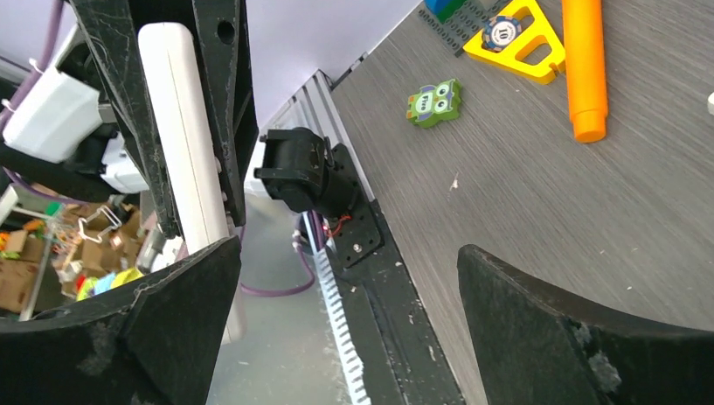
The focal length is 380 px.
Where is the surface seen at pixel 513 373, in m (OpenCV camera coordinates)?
(0.040, 0.044, 0.097)

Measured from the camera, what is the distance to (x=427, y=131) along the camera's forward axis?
499 mm

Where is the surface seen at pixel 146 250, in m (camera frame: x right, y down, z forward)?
(-0.475, 0.109, 0.843)

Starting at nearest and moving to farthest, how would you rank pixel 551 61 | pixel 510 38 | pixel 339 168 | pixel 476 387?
pixel 476 387 → pixel 551 61 → pixel 510 38 → pixel 339 168

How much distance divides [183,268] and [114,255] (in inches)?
133.46

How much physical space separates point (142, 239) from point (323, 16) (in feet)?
9.566

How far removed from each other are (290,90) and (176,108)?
654 mm

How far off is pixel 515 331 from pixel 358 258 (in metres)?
0.396

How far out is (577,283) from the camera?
32.7 centimetres

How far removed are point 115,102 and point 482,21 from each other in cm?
46.5

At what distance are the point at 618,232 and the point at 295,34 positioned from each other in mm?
575

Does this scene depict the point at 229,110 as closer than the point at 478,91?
Yes

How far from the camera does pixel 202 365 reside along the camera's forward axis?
0.372 ft

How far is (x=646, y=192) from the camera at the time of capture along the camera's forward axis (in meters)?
0.318

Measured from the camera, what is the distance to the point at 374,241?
481 millimetres

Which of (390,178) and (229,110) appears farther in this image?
(390,178)

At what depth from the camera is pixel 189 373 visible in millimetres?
104

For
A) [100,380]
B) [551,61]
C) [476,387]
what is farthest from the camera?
[551,61]

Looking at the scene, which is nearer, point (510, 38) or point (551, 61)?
point (551, 61)

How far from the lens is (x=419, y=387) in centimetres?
38.3

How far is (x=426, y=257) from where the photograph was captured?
1.423ft

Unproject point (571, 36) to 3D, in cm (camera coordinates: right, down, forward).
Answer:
(21.4, -16.5, 37.5)

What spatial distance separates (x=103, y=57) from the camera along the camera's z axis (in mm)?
143
